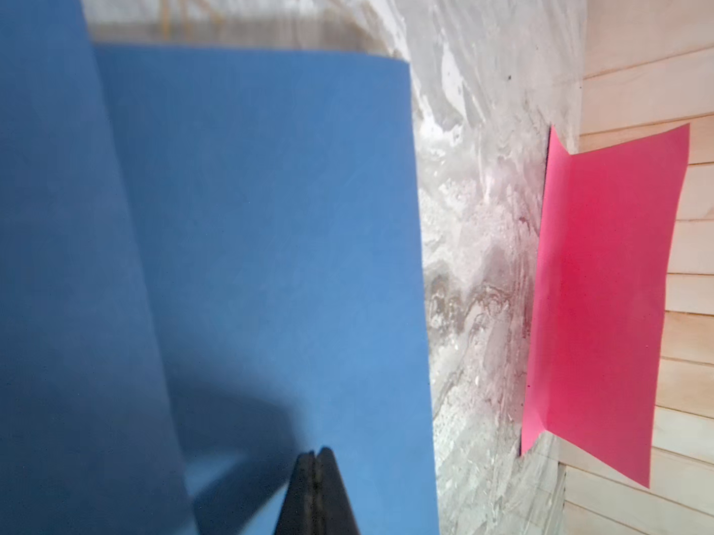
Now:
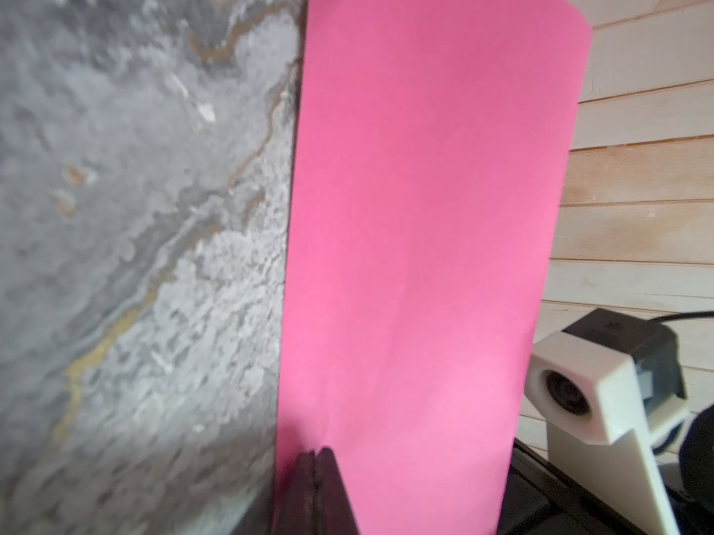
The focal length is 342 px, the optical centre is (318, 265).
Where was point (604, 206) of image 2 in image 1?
[670, 360]
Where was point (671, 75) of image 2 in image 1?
out of view
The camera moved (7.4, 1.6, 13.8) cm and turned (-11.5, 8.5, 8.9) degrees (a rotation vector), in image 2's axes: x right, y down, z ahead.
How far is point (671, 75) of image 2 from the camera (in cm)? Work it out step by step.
Same point in image 1: out of view, so can't triangulate
Depth: about 34.9 cm
